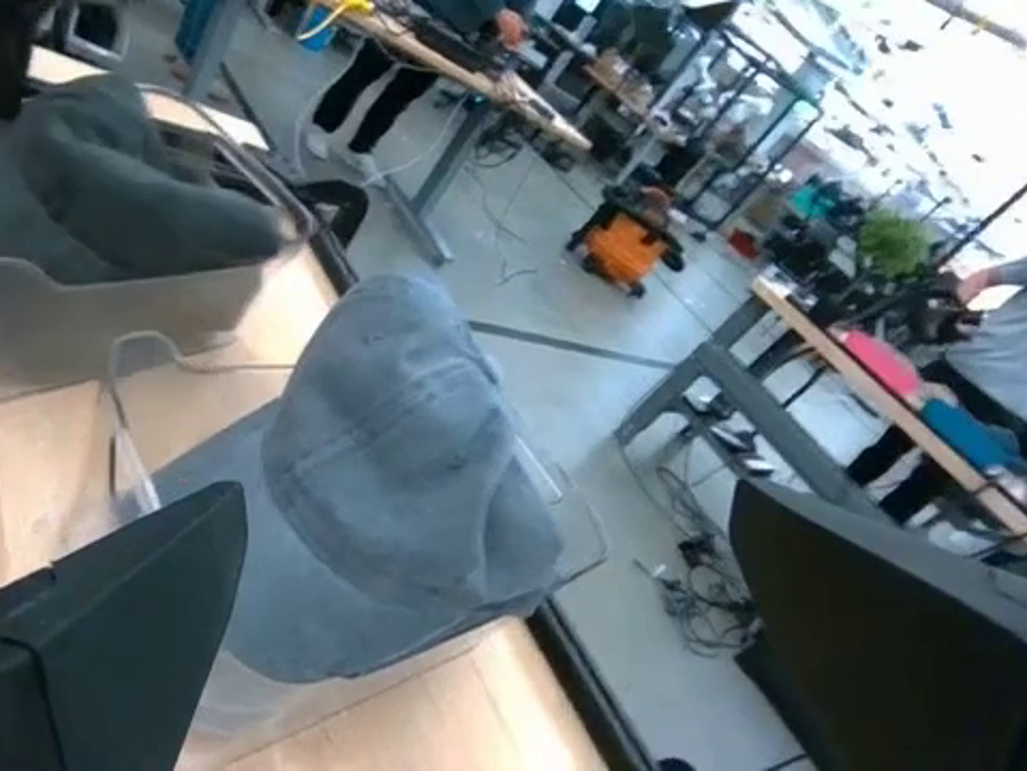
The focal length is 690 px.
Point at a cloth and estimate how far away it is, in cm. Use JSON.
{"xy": [60, 191], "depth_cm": 34.6}
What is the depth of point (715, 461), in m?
2.927
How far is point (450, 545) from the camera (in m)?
0.304
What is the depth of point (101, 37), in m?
1.862
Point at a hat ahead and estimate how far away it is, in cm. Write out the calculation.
Position in the image: (403, 532)
Edge pixels: (298, 362), (418, 651)
Span in the image = √((418 - 298)² + (651 - 362)²) = 313 px
Physical span ≈ 14.4 cm
Distance from the camera = focal length × physical span / span in the image = 690 × 14.4 / 313 = 31.7 cm
